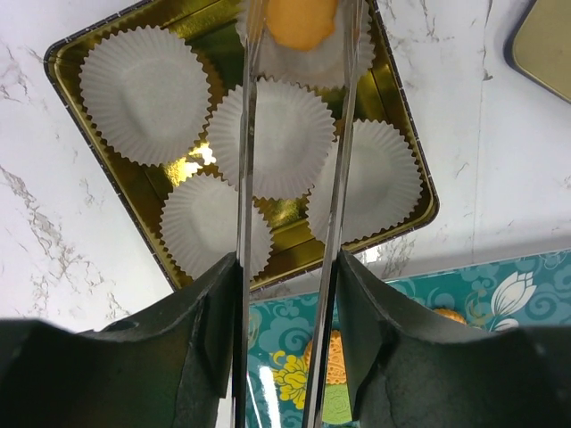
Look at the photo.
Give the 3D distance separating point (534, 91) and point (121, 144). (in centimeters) 27.5 centimeters.
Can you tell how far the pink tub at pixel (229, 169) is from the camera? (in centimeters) No pink tub in this image.
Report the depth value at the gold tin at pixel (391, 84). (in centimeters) 19.9 centimeters.
